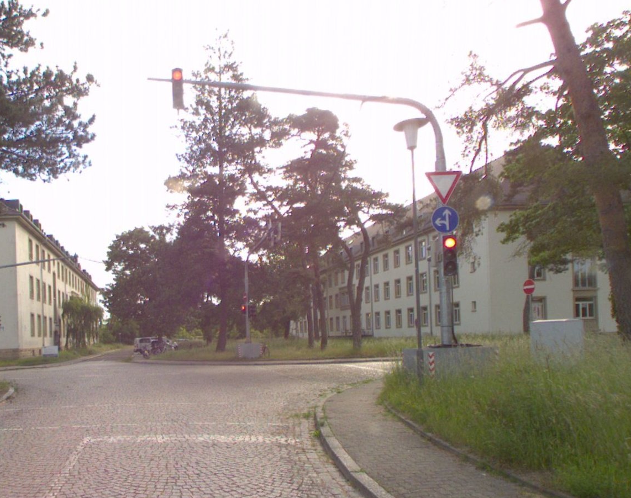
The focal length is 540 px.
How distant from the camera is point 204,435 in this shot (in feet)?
25.6

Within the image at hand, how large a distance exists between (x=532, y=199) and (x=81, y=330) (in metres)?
56.4

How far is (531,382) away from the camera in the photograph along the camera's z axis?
6.59 m

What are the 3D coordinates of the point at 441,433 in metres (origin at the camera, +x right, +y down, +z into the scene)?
(1.56, 2.36, 7.36)

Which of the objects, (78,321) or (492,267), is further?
(78,321)

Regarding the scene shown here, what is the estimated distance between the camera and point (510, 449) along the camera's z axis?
5.92 metres

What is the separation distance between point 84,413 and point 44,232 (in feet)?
175

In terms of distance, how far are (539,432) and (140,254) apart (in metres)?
48.8

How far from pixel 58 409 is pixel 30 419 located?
4.46 feet

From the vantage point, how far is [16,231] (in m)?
40.4

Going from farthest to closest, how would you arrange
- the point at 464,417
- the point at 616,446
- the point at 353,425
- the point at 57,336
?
the point at 57,336 → the point at 353,425 → the point at 464,417 → the point at 616,446

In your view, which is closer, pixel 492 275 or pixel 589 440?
pixel 589 440

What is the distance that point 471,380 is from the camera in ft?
25.3

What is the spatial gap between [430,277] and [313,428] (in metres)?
53.5

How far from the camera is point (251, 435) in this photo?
8.14 meters

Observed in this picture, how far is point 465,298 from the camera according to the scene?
181 feet

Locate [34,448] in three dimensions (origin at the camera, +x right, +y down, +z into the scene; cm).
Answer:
(-387, 270, 652)

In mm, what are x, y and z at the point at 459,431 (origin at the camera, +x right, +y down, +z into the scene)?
(1670, 2186, 6941)

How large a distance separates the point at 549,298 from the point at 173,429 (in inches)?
1936

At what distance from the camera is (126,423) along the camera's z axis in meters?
8.67

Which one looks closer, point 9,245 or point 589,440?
point 589,440

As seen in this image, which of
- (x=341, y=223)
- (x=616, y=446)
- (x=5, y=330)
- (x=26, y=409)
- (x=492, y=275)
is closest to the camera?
(x=616, y=446)

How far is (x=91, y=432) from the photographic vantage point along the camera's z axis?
25.7ft
